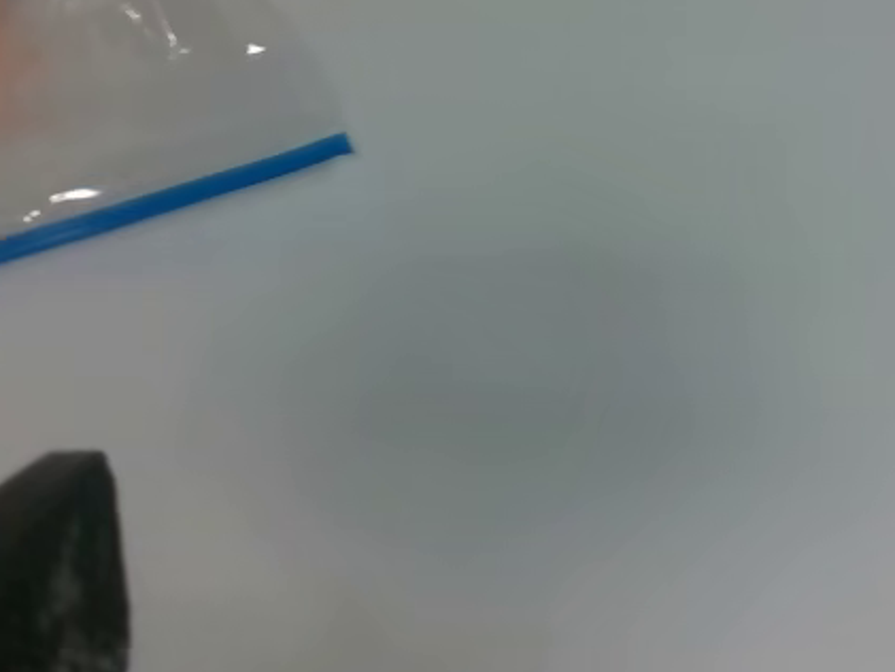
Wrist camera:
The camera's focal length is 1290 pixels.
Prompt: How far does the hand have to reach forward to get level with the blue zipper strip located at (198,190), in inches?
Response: ~14.4 inches

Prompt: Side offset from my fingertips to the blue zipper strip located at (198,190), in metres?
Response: 0.128 metres left

